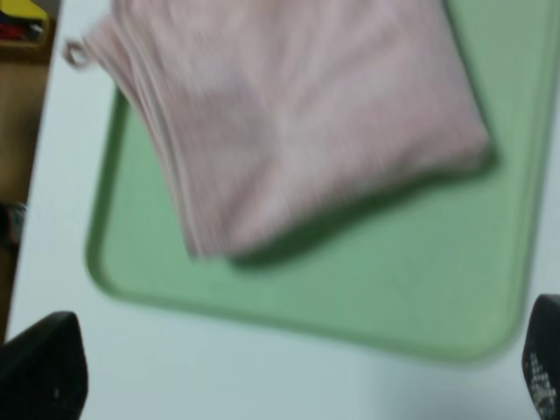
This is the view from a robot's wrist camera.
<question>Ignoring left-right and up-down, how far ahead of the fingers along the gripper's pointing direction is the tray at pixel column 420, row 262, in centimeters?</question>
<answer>About 16.4cm.</answer>
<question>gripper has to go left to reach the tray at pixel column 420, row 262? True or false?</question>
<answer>False.</answer>
